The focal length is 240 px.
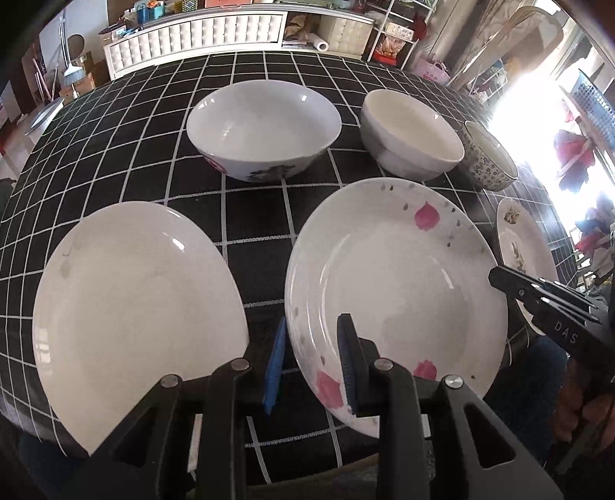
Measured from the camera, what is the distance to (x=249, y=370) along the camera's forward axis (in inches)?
2.83

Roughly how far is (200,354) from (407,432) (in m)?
0.121

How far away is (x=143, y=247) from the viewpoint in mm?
125

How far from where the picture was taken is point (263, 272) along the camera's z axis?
15.8 cm

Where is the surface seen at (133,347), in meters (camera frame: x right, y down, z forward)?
(-0.117, 0.059, 0.114)

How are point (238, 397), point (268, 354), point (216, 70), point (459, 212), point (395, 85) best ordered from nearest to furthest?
1. point (238, 397)
2. point (268, 354)
3. point (459, 212)
4. point (216, 70)
5. point (395, 85)

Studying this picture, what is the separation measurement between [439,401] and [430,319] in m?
0.105

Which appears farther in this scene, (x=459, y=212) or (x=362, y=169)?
(x=362, y=169)

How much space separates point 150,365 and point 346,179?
215 millimetres

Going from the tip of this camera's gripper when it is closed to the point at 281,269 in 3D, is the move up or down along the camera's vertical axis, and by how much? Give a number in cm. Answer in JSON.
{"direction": "up", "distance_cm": 2.7}

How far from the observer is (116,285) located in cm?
12.2

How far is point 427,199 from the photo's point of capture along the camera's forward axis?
0.520 ft

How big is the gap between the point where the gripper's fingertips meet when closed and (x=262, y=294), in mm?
40

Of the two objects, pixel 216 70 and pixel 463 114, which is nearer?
pixel 216 70

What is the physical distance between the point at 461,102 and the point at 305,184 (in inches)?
22.02

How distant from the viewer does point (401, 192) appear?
0.511 ft

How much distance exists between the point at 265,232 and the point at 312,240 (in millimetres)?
49

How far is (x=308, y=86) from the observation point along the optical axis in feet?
0.873

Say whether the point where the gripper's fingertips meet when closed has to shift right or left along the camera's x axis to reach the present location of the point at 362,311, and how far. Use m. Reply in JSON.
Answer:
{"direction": "right", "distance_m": 0.033}

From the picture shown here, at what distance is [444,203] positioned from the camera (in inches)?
6.21

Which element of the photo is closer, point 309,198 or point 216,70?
point 309,198

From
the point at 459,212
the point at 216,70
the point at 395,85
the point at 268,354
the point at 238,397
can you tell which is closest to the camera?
the point at 238,397

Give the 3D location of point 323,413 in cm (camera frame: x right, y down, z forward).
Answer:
(0.8, 10.0, 12.9)

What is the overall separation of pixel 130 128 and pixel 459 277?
38.2 cm

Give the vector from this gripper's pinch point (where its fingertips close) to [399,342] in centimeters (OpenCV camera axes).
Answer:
(6.0, 2.2, 1.4)

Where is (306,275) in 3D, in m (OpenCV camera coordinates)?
(-0.003, 0.010, 0.132)

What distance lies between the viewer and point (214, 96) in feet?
0.479
